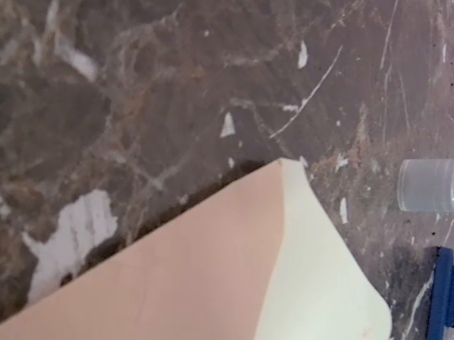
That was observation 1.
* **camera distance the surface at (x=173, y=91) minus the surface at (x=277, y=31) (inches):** -2
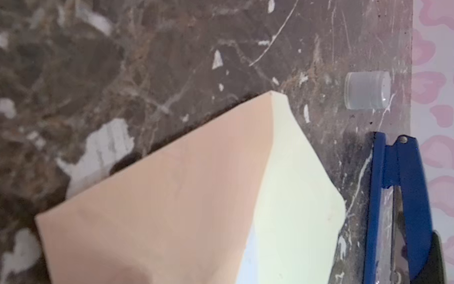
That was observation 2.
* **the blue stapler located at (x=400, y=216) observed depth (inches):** 14
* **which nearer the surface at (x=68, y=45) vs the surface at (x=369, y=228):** surface at (x=68, y=45)
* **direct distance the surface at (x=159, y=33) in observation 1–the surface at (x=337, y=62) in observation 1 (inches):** 4
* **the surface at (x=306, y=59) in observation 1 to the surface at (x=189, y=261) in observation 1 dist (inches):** 3
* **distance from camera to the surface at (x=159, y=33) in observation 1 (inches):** 4
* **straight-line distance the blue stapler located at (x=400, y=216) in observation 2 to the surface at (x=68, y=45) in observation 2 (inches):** 14
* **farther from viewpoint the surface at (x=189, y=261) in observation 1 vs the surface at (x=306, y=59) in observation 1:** surface at (x=306, y=59) in observation 1
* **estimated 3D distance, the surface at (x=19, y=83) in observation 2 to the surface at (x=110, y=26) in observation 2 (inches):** 1
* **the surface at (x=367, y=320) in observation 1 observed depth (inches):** 9
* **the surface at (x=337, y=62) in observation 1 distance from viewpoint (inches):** 8
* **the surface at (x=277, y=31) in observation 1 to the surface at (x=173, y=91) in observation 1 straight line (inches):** 2
